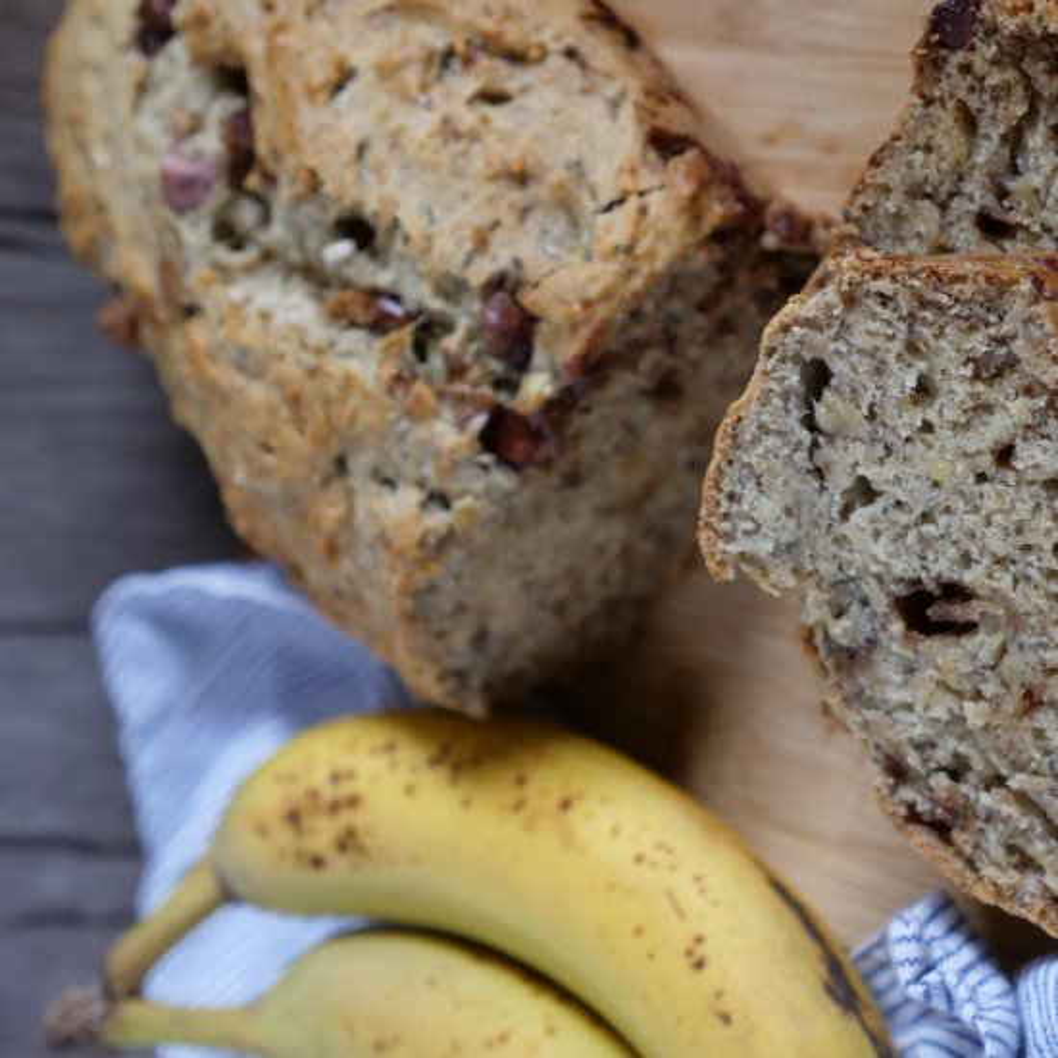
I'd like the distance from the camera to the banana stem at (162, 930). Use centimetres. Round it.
48 centimetres.
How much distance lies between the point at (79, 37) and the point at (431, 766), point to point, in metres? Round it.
0.16 metres.
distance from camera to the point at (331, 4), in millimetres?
426 millimetres.
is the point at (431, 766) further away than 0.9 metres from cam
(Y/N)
N.
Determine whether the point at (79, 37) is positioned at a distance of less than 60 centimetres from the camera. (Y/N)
Y.
